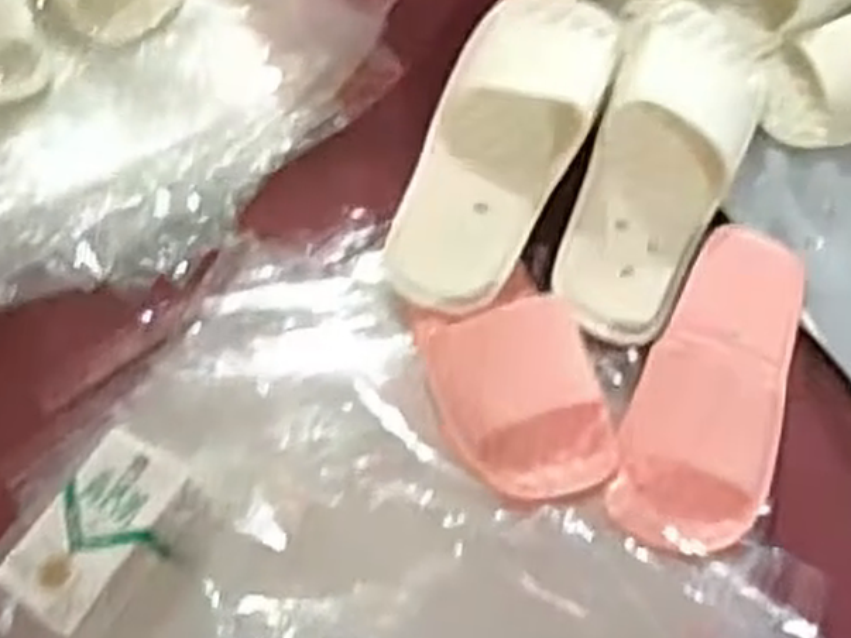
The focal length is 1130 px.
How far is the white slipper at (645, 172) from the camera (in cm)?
82.1
